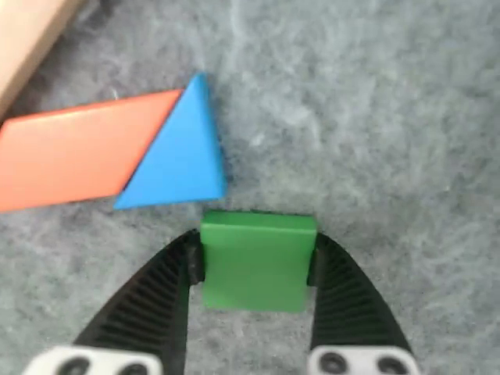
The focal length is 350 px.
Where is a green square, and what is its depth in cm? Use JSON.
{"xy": [258, 262], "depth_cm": 11.1}
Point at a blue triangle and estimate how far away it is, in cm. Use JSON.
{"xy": [176, 156], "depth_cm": 9.7}
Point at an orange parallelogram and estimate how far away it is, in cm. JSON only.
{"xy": [78, 152], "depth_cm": 9.6}
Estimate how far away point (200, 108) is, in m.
0.09
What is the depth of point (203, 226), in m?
0.11
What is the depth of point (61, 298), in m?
0.13
